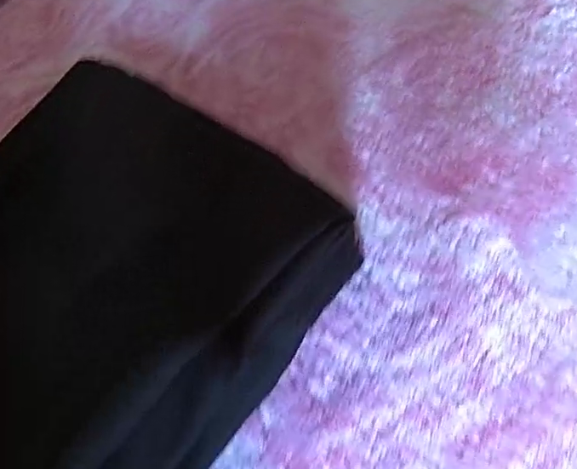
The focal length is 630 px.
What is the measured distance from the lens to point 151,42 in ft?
1.230

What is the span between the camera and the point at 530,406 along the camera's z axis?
19.5 centimetres

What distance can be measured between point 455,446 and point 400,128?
0.455 feet

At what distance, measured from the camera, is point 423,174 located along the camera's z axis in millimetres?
255

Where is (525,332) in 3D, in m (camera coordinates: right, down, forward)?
(0.083, 0.033, 0.208)

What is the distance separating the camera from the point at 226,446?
0.227 metres

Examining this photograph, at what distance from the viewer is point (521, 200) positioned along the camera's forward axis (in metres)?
0.235

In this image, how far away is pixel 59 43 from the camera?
1.361 feet

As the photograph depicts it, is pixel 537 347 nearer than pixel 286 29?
Yes

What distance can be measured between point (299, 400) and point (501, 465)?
0.256ft

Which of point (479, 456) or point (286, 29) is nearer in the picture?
point (479, 456)

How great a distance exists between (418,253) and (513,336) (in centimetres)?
5.0

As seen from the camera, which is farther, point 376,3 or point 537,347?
point 376,3

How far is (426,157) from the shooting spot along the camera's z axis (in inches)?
10.19

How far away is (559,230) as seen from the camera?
223 millimetres

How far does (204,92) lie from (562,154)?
187 mm

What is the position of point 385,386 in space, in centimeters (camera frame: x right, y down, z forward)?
(3.4, 5.3, 21.7)

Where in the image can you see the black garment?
[46,321]
